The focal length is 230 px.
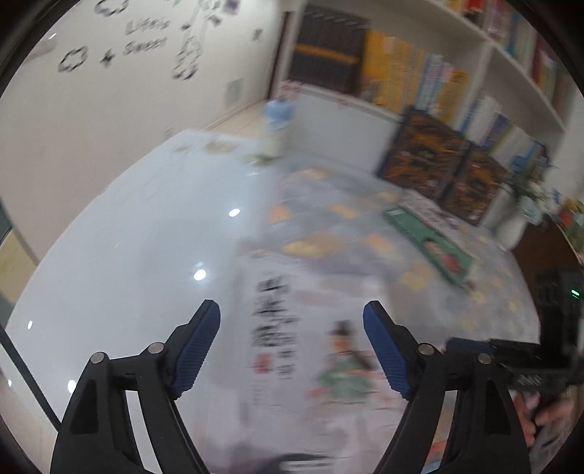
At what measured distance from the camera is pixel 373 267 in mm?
329

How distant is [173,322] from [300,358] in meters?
0.144

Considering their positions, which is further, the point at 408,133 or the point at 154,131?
the point at 154,131

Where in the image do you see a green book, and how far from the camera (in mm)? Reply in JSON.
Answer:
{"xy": [431, 248], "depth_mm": 384}

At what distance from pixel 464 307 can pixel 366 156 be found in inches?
18.04

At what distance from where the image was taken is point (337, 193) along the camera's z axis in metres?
0.463

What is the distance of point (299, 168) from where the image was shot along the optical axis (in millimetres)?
511

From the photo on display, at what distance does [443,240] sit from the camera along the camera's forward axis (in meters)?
0.424

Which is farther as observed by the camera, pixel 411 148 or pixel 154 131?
pixel 154 131

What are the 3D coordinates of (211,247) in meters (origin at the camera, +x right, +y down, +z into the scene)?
(-0.109, 0.006, 0.299)

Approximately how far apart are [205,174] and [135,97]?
135.0 centimetres

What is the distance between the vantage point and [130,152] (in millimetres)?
1221

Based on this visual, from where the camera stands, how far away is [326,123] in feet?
1.714

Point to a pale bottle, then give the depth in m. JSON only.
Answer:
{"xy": [277, 124], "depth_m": 0.441}

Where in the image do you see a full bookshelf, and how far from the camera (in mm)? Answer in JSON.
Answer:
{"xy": [420, 80], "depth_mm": 409}

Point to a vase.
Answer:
(515,226)

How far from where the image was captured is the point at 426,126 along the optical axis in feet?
1.438

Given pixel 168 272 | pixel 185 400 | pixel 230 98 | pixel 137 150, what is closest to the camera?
pixel 185 400

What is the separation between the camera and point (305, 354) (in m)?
0.185

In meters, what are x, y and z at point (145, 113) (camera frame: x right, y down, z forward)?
(-1.063, -0.957, 1.195)

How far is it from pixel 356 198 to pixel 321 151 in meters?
0.203
